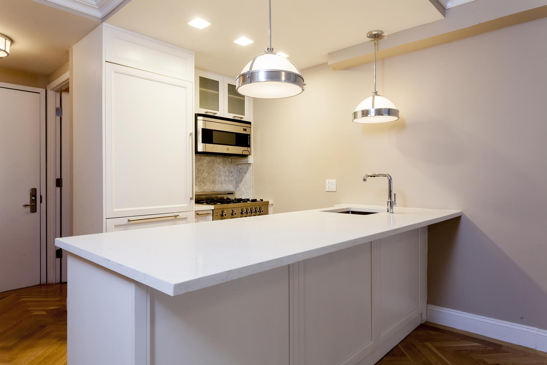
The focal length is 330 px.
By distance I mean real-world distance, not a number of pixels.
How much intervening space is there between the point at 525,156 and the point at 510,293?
38.2 inches

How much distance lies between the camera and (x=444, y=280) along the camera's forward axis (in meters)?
2.66

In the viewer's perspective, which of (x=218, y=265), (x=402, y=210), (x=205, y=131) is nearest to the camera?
(x=218, y=265)

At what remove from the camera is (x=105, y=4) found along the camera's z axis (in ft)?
7.84

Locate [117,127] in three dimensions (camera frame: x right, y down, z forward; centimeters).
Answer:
(-125, -44, 263)

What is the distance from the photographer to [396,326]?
222cm

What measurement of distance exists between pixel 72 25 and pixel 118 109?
0.74 meters

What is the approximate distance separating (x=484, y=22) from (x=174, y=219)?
2862 mm

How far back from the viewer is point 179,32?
2.68m

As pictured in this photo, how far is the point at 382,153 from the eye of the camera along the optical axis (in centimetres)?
298

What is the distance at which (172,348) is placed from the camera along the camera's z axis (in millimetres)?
1054

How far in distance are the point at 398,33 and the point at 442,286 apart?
209 cm

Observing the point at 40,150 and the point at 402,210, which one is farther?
the point at 40,150

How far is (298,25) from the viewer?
255cm

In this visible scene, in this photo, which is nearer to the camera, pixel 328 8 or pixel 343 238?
pixel 343 238

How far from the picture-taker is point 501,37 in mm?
2367

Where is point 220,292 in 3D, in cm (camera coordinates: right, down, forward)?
(-19, 39, 118)

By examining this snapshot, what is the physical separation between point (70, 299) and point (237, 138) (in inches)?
107

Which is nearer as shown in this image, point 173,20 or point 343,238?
point 343,238

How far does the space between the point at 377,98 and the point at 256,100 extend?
1895mm

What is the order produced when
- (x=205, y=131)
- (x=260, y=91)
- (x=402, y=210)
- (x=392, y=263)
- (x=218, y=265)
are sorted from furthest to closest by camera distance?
(x=205, y=131)
(x=402, y=210)
(x=392, y=263)
(x=260, y=91)
(x=218, y=265)

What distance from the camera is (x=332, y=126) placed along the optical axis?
3.34 meters

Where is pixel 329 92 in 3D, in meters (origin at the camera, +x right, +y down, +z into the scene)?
(0.57, -0.92, 3.35)
